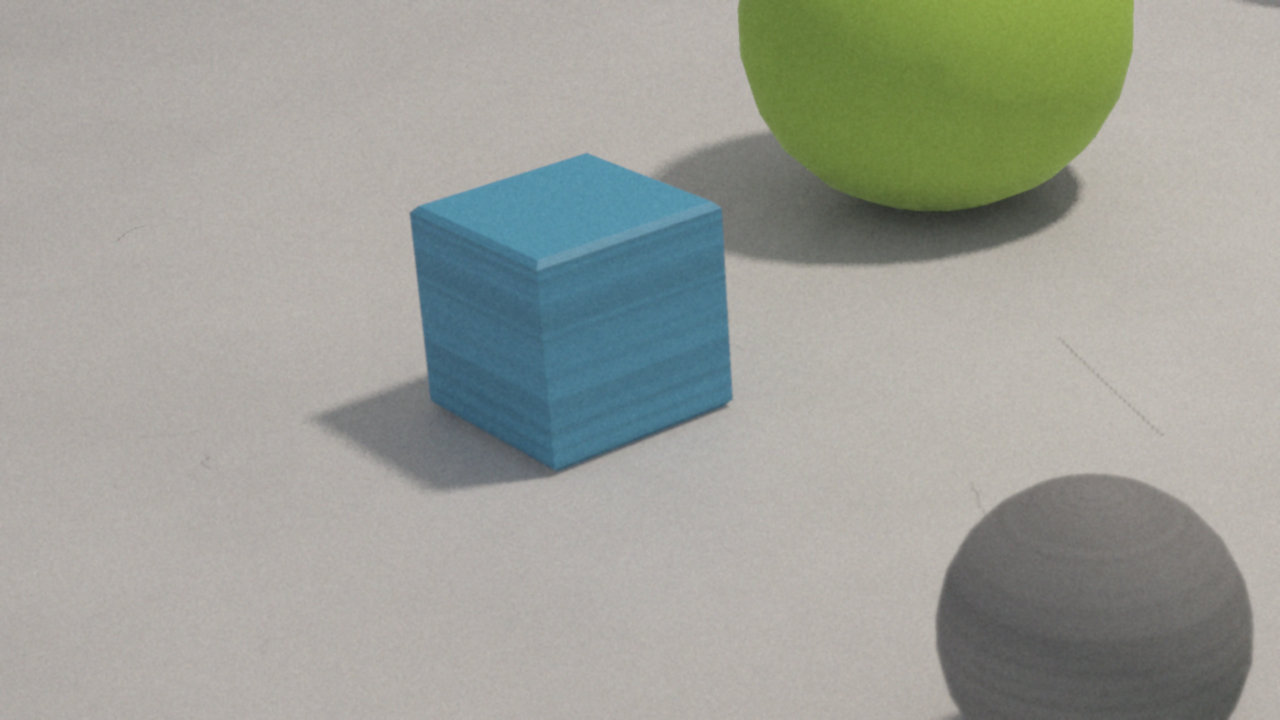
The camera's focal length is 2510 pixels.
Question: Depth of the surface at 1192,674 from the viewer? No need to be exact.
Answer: The camera is 0.32 m from the surface at 1192,674.

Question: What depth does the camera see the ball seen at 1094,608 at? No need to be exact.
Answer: 0.32 m, roughly.

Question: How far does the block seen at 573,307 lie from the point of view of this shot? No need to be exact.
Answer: Maybe 0.43 m.

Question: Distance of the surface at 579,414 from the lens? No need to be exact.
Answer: Around 0.44 m.

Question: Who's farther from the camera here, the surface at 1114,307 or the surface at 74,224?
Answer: The farther one is the surface at 74,224.

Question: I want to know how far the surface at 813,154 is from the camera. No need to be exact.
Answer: Depth: 0.52 m.

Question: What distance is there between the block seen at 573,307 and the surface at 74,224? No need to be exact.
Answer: Approximately 0.18 m.

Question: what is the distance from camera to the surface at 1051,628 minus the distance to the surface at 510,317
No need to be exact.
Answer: Looks like -0.11 m.

